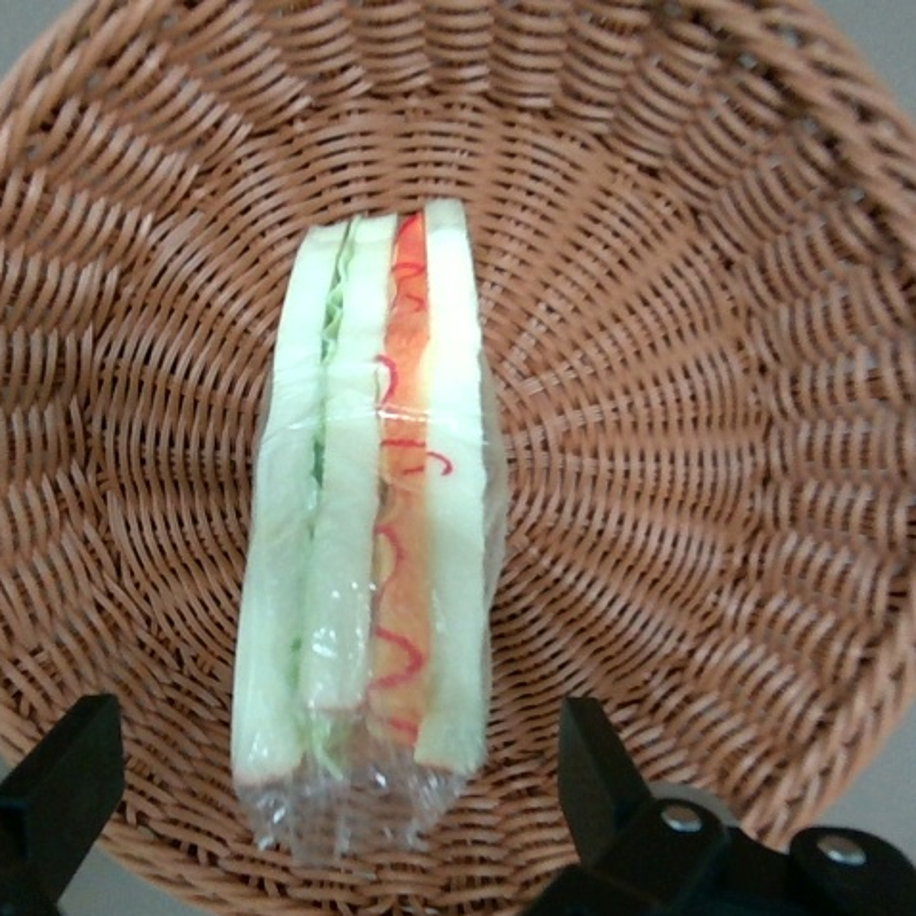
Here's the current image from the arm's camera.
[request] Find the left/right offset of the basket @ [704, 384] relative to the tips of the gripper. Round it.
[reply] Right: 11cm.
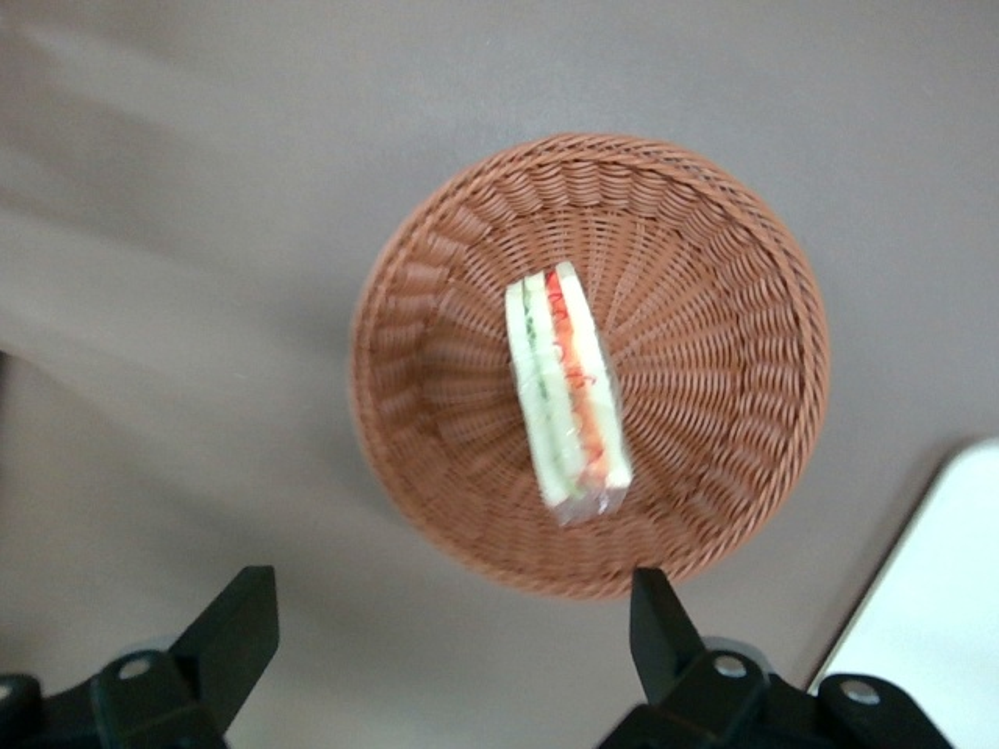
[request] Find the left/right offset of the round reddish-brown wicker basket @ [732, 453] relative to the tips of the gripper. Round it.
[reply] Right: 17cm.
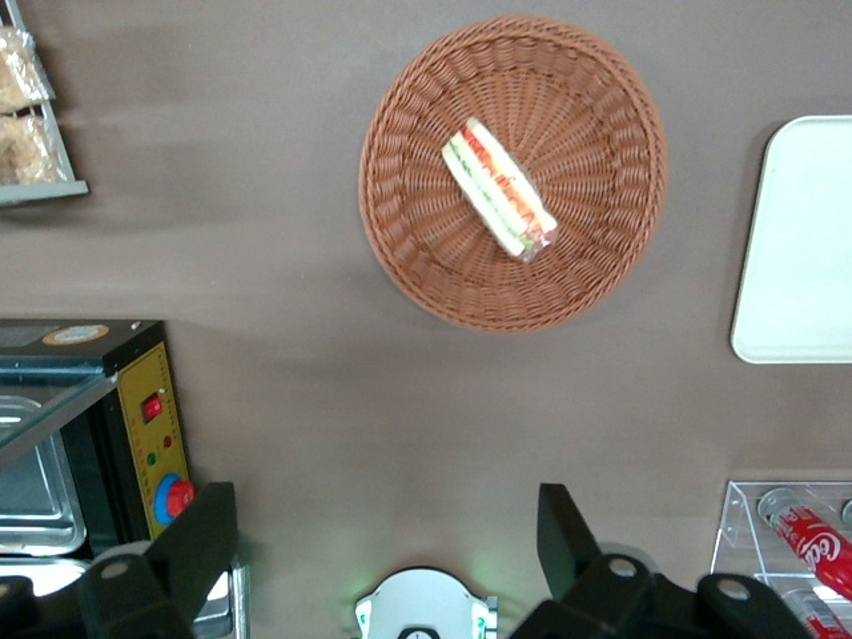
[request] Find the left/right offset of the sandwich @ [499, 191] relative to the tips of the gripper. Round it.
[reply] Right: 8cm.
